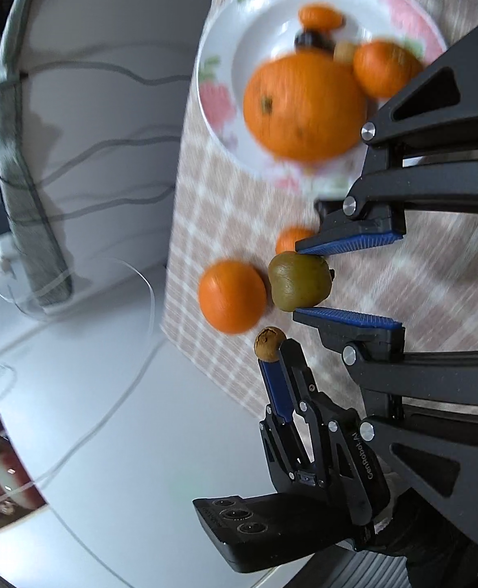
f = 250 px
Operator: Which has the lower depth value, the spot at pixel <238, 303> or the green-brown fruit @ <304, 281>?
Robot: The green-brown fruit @ <304, 281>
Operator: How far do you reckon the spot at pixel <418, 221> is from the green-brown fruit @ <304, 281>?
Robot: 10.0 cm
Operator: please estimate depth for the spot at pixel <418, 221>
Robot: 13.0 cm
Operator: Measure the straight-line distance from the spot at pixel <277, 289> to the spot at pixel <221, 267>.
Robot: 11.2 cm
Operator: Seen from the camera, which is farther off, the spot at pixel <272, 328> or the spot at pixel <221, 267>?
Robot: The spot at pixel <221, 267>
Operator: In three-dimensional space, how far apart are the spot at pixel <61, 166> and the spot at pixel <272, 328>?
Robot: 37.4 cm
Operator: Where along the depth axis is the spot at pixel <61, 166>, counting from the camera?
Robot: 27.1 cm
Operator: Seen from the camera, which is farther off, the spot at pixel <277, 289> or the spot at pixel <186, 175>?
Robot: The spot at pixel <186, 175>
